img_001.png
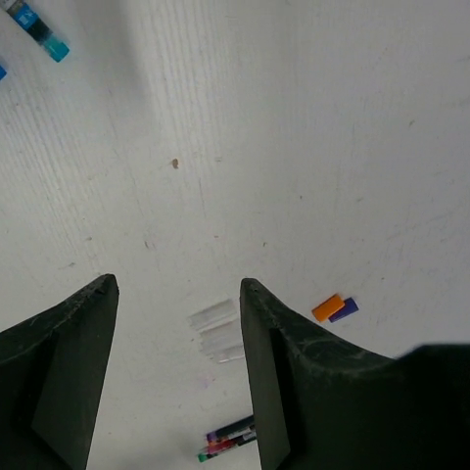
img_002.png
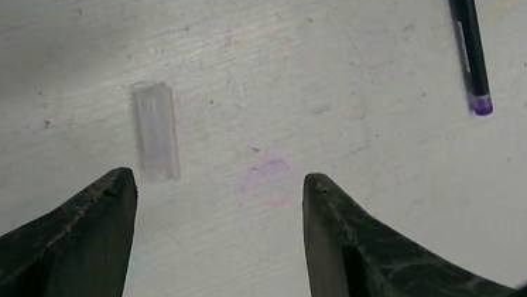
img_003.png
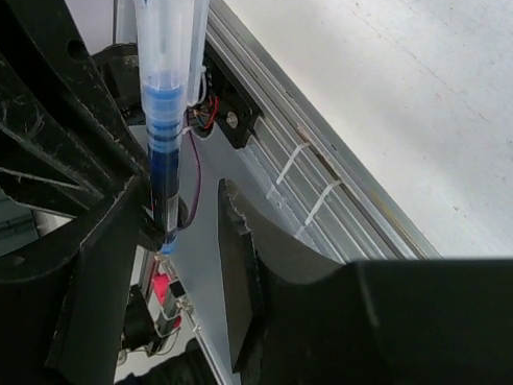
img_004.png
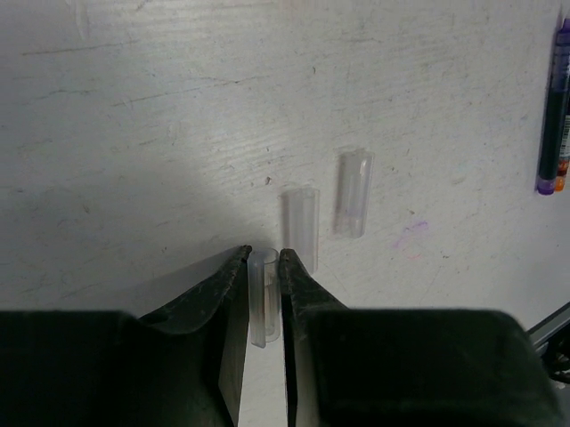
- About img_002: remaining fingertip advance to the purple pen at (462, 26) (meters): 0.13
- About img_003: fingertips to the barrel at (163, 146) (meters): 0.04
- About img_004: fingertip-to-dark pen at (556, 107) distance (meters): 0.20
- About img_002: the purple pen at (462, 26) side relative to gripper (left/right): right
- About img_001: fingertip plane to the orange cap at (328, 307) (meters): 0.10
